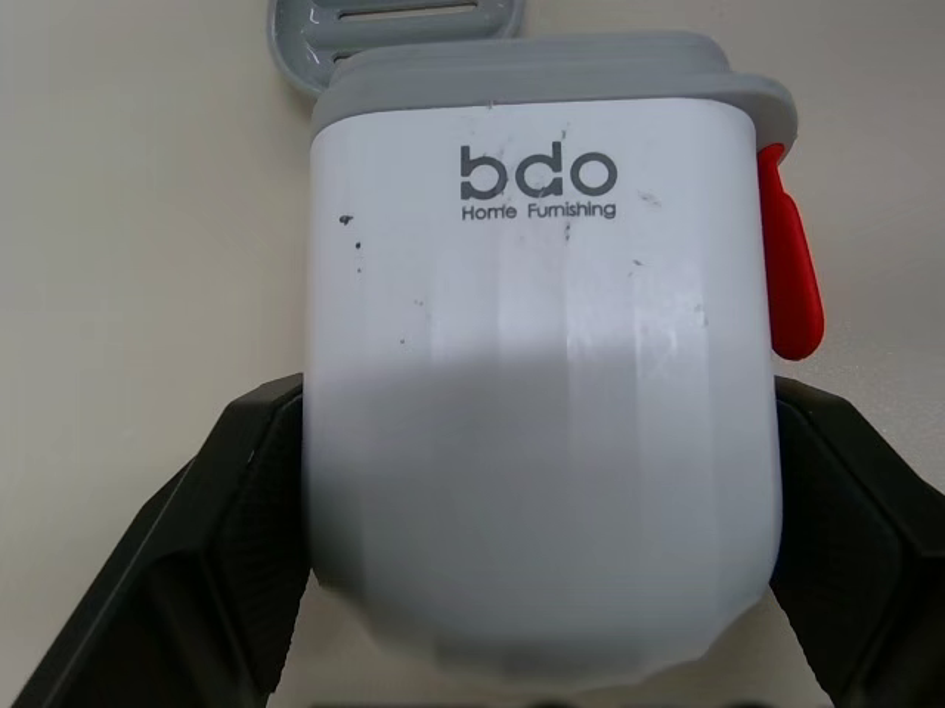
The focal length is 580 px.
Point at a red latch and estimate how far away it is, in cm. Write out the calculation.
Location: (795, 306)
Edges: (782, 147), (800, 359)
Apparent span = sqrt((800 - 782)^2 + (359 - 147)^2) = 213 px
True span: about 3.2 cm
Distance = focal length * true span / apparent span = 580 * 3.2 / 213 = 8.7 cm
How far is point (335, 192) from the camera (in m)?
0.077
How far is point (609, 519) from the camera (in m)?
0.066
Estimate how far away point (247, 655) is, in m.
0.064
